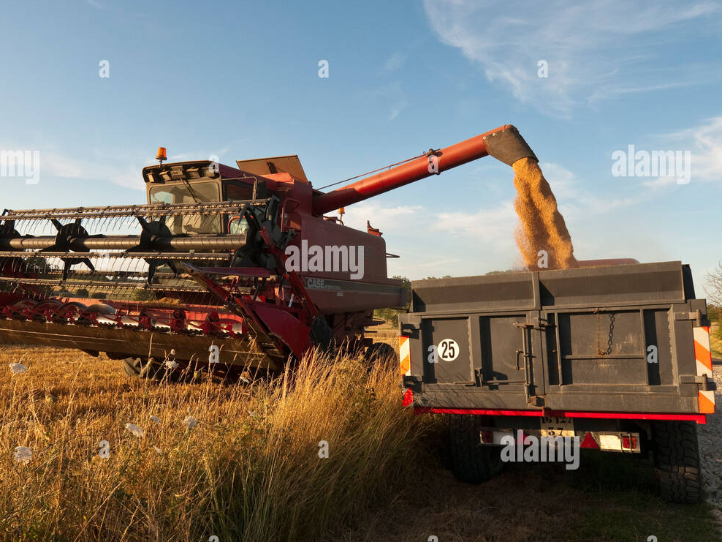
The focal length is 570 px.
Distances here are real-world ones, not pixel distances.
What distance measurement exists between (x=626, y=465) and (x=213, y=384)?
199 inches

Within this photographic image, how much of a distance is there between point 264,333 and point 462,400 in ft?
8.16

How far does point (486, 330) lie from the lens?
14.8ft

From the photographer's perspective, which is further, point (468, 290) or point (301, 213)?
point (301, 213)

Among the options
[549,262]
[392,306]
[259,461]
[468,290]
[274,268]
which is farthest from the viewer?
[392,306]

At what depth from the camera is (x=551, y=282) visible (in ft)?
14.3

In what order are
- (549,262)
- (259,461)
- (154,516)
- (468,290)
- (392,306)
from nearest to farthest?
1. (154,516)
2. (259,461)
3. (468,290)
4. (549,262)
5. (392,306)

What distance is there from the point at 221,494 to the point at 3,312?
5604 mm

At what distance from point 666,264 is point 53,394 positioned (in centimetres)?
701

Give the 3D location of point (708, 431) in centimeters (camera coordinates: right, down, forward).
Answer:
(421, 195, 711)

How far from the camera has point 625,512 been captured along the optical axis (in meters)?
4.05

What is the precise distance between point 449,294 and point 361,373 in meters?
1.46

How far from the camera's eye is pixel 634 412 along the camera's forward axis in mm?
4005

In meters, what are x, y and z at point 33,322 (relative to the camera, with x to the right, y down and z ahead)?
(-4.22, 0.67, 7.04)

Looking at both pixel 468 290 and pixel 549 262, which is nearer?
pixel 468 290

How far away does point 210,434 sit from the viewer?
11.9 feet

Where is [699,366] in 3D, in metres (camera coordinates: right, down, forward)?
(2.24, 0.63, 3.89)

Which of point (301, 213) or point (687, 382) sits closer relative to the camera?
point (687, 382)

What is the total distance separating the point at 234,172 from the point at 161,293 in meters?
2.12

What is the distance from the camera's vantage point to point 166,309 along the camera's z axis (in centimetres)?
674

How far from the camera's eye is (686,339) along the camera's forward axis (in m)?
3.95

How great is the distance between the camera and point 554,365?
426 centimetres

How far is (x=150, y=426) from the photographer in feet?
12.6
